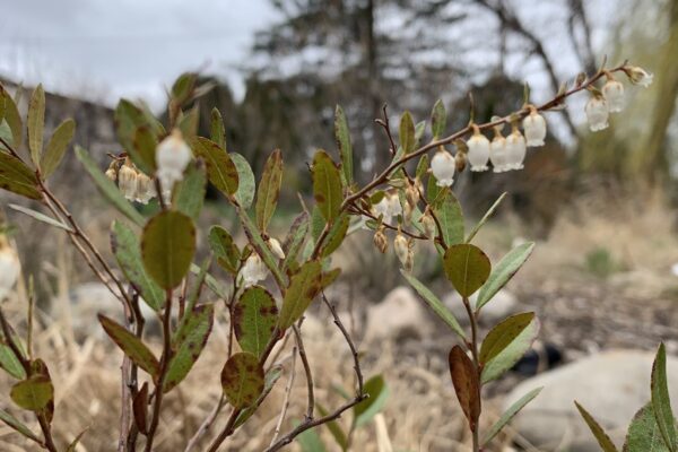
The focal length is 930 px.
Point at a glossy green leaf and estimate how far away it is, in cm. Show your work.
Position in the image: (135, 264)
Opposite edges: (113, 223), (158, 310)
Span in the image = sqrt((158 - 113)^2 + (310 - 223)^2) = 98 px
Real span ≈ 1.9 cm
Depth = focal length * real span / span in the image = 930 * 1.9 / 98 = 18.0 cm
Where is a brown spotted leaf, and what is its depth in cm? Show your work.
Position in the image: (254, 319)
Opposite edges: (252, 354), (258, 286)
Span in the image = sqrt((258 - 252)^2 + (354 - 286)^2) = 68 px
Real span ≈ 1.5 cm
Depth = focal length * real span / span in the image = 930 * 1.5 / 68 = 20.5 cm
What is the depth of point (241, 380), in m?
0.189
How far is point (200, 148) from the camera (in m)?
0.193
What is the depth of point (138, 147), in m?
0.156
